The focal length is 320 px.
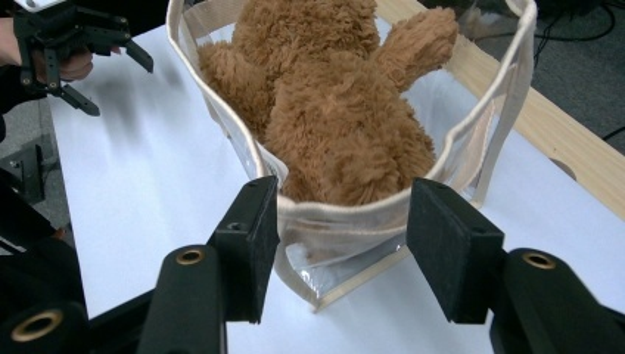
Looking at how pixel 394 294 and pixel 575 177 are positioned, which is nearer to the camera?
pixel 394 294

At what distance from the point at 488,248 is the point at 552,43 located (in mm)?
1638

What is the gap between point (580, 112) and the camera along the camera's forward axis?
1122mm

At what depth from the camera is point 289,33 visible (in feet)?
0.785

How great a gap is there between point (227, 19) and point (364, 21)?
130mm

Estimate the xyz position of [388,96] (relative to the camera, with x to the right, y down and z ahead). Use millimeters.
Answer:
(50, -53, 209)

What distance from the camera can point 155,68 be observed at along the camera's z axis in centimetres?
49.2

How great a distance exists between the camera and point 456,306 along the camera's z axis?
0.246ft

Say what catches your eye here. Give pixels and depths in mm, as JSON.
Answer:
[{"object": "bear", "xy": [339, 118], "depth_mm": 201}, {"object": "bag", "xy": [509, 95], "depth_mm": 199}]

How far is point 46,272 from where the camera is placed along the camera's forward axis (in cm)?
43.6

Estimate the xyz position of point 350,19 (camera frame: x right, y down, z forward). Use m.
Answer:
(0.030, -0.123, 0.248)

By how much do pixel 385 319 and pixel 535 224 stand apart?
178 mm

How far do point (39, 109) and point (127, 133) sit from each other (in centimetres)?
149.9

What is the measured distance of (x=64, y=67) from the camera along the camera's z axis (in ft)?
1.321

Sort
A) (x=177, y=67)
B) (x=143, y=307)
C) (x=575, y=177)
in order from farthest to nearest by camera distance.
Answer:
(x=177, y=67) → (x=575, y=177) → (x=143, y=307)

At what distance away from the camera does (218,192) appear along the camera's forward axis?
376 mm

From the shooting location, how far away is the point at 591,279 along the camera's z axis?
0.289 metres

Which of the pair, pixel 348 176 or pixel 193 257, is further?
pixel 348 176
